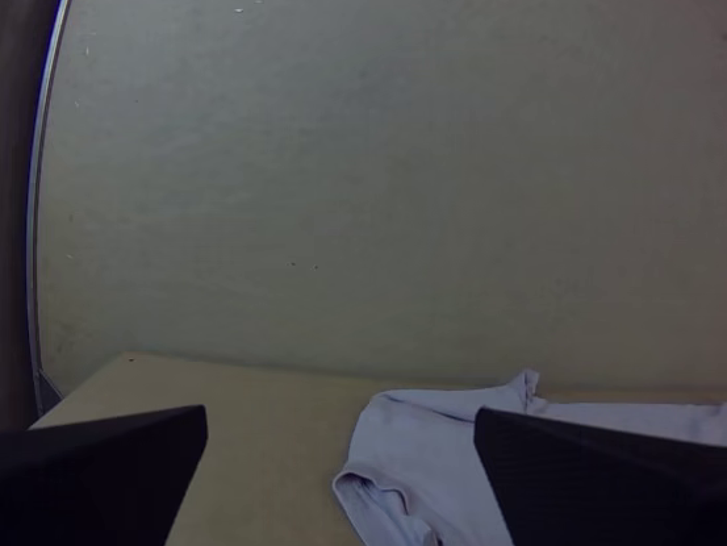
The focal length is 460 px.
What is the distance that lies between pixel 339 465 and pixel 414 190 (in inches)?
13.82

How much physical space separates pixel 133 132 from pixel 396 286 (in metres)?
0.40

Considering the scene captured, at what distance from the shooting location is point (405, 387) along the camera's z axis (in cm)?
55.5

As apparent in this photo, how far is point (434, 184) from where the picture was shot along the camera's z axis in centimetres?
56.4

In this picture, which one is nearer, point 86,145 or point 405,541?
point 405,541

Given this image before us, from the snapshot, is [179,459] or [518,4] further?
[518,4]

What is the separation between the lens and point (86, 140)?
518mm

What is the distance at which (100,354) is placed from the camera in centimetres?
56.1

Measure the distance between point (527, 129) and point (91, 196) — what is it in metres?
0.59

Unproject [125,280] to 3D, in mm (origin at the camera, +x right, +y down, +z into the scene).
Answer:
(-317, 7, 551)

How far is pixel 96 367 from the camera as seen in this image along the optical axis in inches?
22.14

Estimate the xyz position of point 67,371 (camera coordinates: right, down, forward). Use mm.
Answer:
(-438, 141, 560)

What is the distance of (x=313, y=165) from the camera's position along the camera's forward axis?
0.55 metres

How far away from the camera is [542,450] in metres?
0.07

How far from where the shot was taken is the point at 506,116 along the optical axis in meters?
0.56

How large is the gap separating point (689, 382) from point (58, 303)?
1028mm

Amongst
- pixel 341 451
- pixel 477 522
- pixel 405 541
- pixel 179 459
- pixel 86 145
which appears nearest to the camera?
pixel 179 459

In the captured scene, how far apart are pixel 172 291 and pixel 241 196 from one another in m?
0.15

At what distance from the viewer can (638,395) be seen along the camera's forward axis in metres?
0.58

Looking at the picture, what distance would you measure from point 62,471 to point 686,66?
87.0cm

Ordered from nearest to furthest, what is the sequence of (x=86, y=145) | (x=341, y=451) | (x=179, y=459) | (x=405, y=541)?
(x=179, y=459) < (x=405, y=541) < (x=341, y=451) < (x=86, y=145)

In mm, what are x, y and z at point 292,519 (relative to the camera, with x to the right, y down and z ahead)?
(-45, 161, 264)
